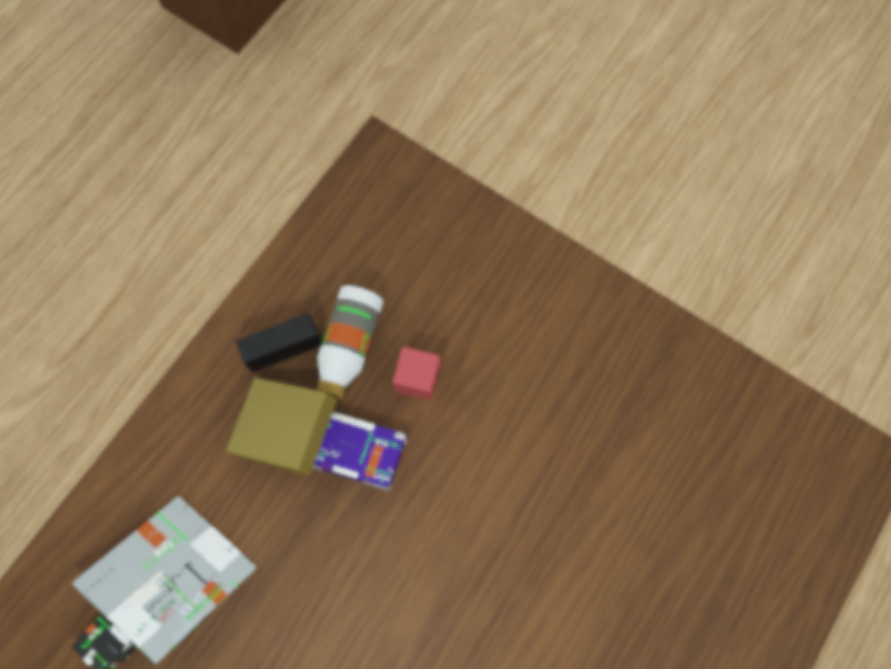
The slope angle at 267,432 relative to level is 24°.
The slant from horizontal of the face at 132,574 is 25°.
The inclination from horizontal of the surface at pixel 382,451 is 0°.
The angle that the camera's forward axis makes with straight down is 17°.
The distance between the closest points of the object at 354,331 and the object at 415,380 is 0.04 metres.
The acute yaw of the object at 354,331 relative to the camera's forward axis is 17°.
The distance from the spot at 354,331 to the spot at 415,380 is 0.09 metres.
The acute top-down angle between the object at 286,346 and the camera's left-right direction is 23°.
